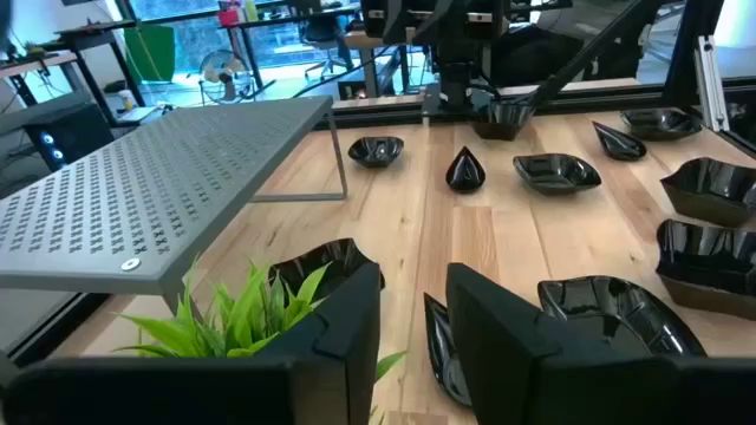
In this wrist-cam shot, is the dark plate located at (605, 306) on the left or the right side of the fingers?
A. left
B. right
B
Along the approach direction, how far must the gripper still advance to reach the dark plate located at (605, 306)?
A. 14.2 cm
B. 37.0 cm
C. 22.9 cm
A
